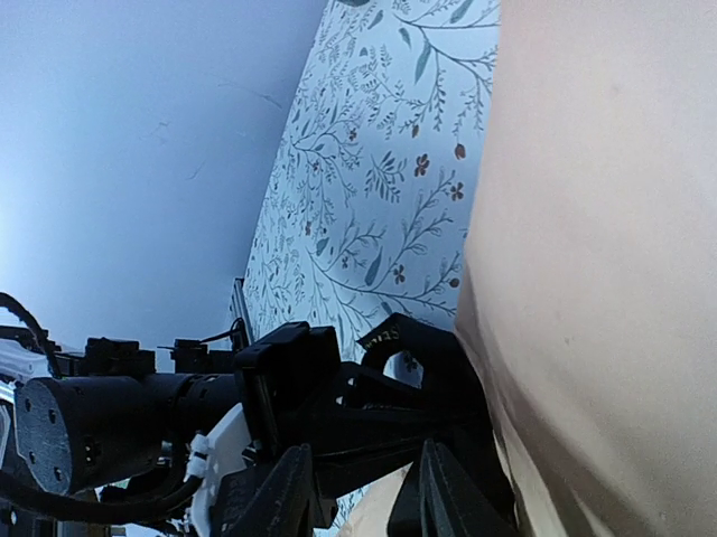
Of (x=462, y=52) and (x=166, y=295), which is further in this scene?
(x=166, y=295)

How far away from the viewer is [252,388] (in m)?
0.150

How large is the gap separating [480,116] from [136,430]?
25.6 centimetres

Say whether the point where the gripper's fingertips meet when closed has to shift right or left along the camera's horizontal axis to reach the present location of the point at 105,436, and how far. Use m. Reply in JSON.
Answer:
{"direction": "left", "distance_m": 0.115}

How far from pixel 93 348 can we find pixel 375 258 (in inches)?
8.86

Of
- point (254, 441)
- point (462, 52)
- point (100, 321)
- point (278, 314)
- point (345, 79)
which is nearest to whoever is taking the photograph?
point (254, 441)

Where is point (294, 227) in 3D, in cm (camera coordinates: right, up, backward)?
(-8.5, 5.0, -48.3)

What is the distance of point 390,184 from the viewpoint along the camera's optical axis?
0.294m

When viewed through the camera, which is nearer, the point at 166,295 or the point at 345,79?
the point at 345,79

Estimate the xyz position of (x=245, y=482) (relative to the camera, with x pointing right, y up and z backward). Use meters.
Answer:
(-0.039, -0.074, -0.112)

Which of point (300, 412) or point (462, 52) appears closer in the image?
point (300, 412)

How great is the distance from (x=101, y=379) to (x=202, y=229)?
588 millimetres

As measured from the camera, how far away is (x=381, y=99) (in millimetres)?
320

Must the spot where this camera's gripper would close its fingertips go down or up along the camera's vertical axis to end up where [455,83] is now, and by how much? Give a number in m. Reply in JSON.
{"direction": "up", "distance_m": 0.177}

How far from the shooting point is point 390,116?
0.303 meters

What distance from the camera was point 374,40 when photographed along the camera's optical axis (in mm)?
343

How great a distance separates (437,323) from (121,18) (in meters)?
0.646

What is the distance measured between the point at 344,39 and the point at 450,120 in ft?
0.876

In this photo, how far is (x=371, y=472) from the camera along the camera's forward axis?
0.496 ft

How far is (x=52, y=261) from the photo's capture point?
589 mm

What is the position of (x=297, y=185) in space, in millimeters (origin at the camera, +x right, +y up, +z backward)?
(-83, 107, -490)

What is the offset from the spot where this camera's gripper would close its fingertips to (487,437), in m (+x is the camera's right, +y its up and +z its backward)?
(0.055, -0.023, -0.057)

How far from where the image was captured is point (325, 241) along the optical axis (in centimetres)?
39.1

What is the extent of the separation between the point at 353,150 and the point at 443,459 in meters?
0.319

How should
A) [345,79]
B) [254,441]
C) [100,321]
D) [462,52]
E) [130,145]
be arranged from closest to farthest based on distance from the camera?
[254,441] < [462,52] < [345,79] < [130,145] < [100,321]

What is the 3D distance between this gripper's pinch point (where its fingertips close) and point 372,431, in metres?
0.059

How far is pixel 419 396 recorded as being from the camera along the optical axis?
17.4 centimetres
